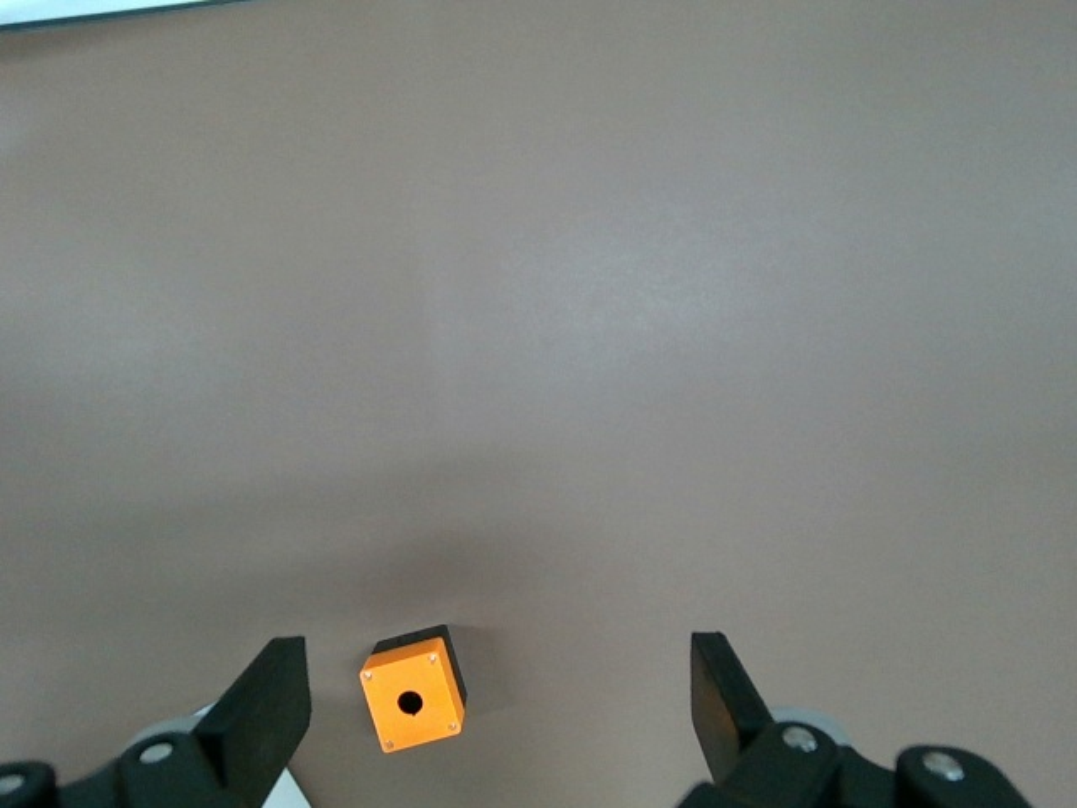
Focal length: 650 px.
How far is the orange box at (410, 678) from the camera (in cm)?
57.2
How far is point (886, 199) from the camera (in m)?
0.599
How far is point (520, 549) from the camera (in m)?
0.619
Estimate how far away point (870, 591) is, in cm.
62.5
